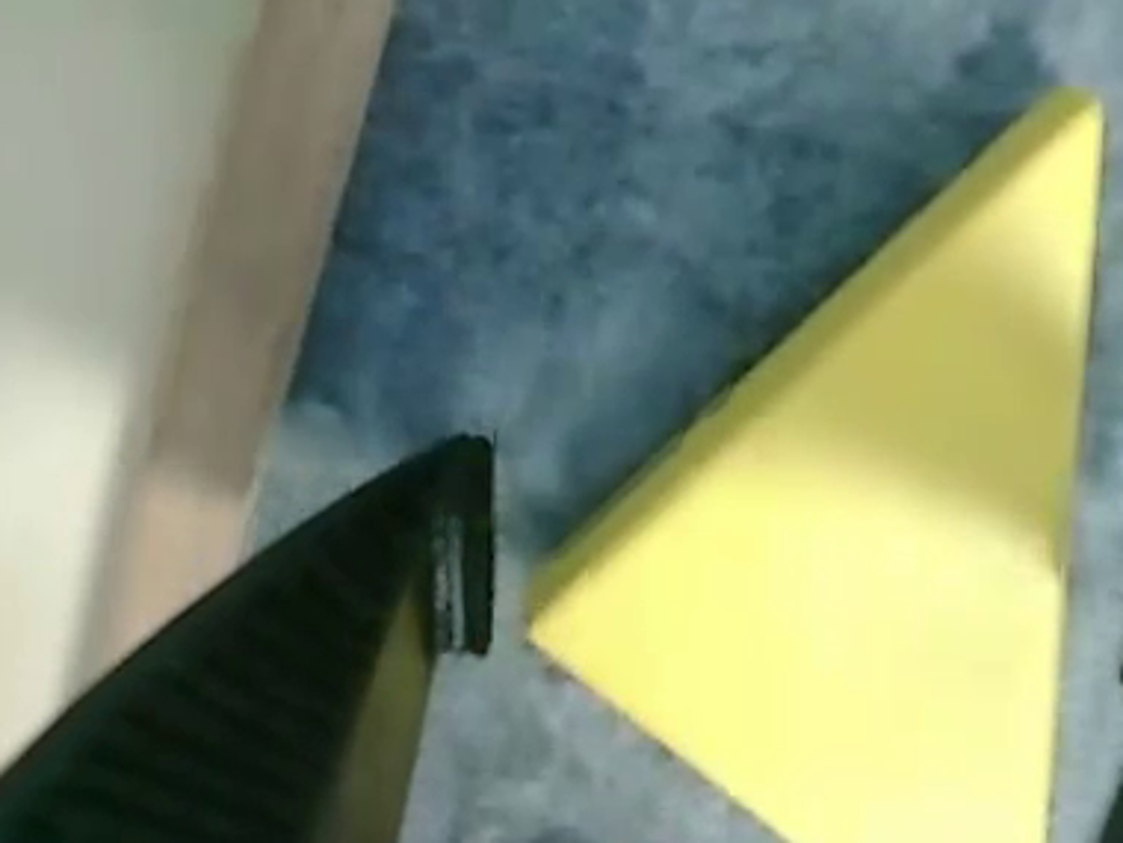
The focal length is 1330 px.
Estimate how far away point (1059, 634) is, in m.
0.123
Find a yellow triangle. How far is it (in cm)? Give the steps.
Location: (820, 598)
Opposite edges: (634, 485), (1067, 520)
Span in pixels = √((1067 − 634)² + (520 − 485)²) = 434 px
Physical span ≈ 3.8 cm
Distance from the camera = focal length × physical span / span in pixels = 1330 × 3.8 / 434 = 11.6 cm
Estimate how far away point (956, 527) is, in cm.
11.9
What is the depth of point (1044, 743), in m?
0.127
